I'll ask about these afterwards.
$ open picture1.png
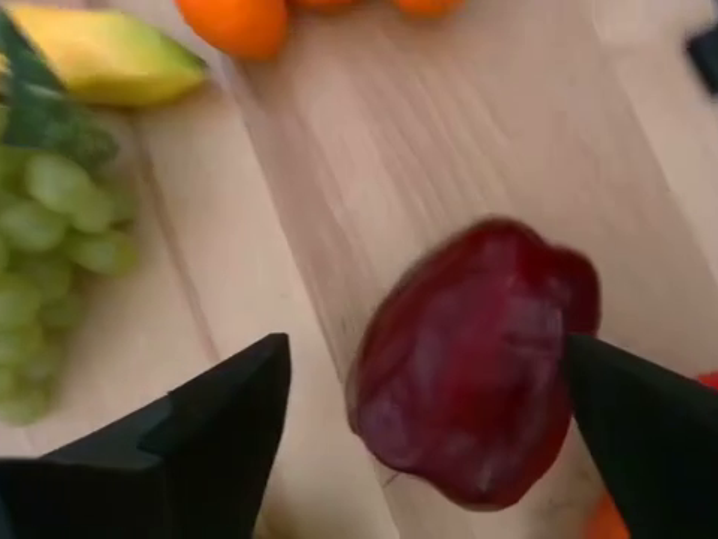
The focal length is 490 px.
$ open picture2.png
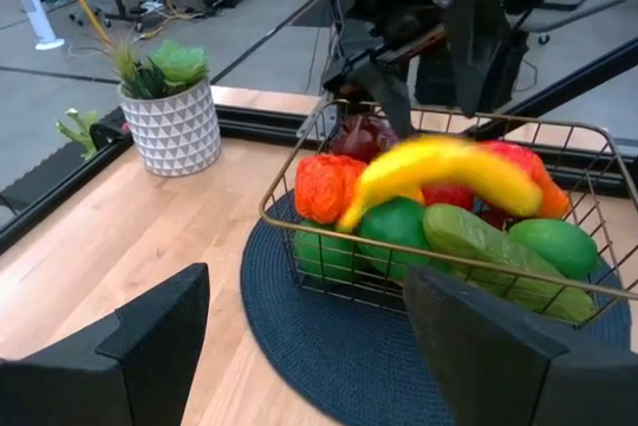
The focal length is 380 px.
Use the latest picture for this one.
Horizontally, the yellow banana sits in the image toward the right.
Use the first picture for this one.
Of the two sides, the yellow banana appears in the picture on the left.
